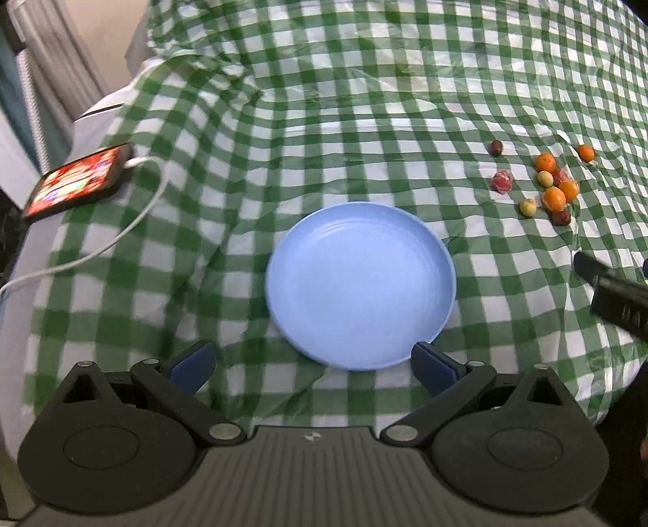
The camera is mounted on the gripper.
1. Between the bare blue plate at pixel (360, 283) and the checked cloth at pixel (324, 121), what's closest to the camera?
The closer one is the bare blue plate.
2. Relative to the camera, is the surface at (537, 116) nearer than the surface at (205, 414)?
no
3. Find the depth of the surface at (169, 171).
I'd say 31.1cm.
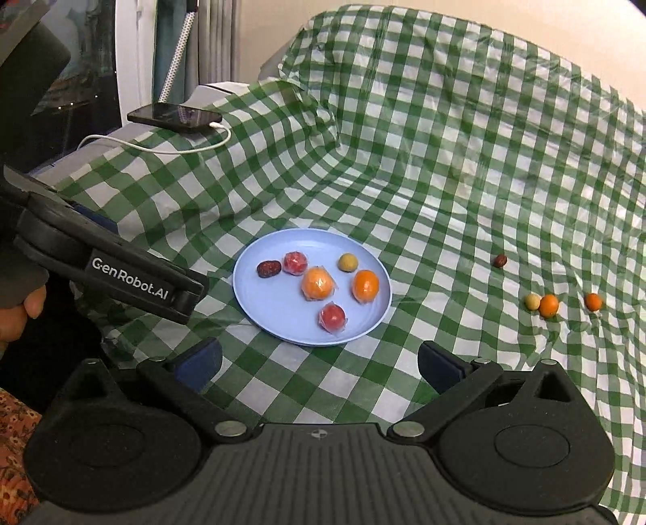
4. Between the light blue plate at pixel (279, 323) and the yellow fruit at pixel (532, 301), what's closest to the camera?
The closer one is the light blue plate.
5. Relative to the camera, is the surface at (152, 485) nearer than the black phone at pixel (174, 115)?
yes
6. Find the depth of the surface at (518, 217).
I'd say 55.8cm.
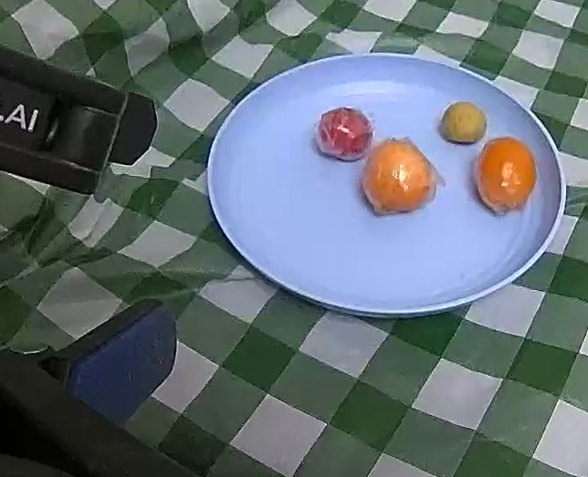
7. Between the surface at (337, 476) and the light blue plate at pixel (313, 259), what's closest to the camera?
The closer one is the surface at (337, 476).
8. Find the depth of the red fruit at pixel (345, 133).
I'd say 39.3cm.
